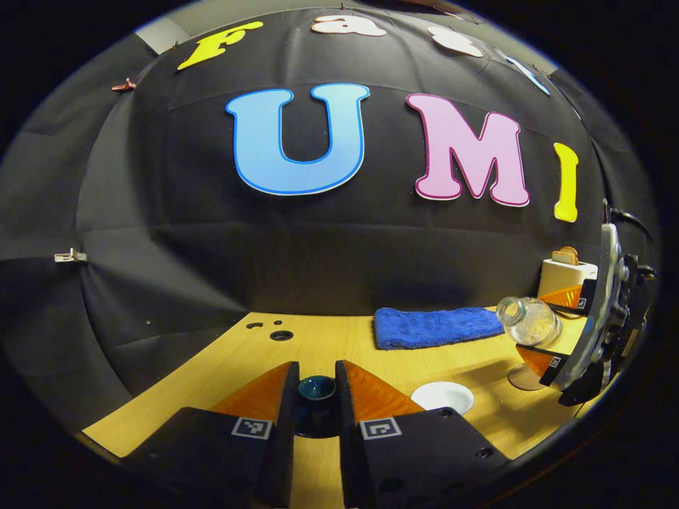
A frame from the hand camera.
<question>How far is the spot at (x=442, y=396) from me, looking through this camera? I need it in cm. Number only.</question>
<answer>21</answer>
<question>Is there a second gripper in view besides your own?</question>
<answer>Yes, another gripper with orange fingers is on the right side.</answer>
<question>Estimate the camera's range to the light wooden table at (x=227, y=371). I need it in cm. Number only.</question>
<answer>29</answer>
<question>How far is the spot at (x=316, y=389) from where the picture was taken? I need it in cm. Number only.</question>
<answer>11</answer>
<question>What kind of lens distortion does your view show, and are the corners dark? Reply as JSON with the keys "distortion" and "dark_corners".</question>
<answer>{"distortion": "fisheye", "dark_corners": true}</answer>
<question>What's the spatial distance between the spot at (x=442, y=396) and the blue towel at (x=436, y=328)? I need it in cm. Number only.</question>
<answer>26</answer>
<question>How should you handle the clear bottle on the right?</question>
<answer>Grip it gently and keep it steady.</answer>
